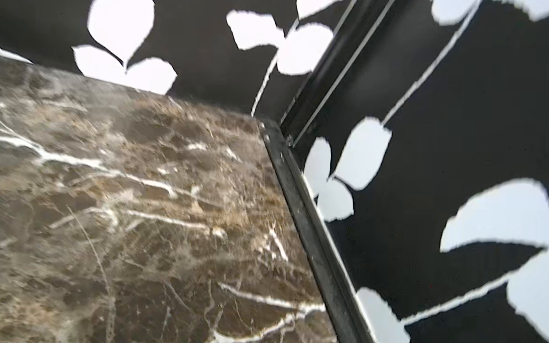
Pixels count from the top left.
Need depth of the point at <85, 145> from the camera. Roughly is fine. 30 centimeters.
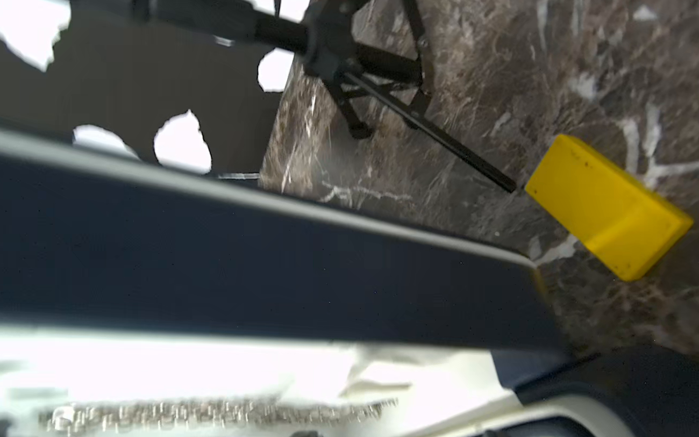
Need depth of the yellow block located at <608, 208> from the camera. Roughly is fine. 13 centimeters.
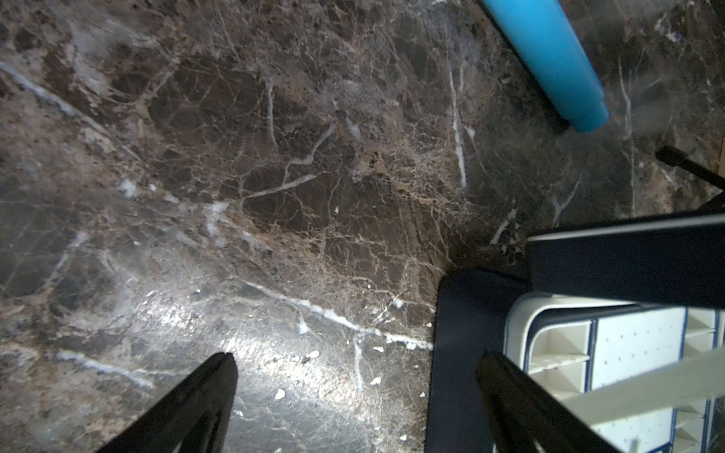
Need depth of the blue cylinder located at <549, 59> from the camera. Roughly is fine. 20 centimeters.
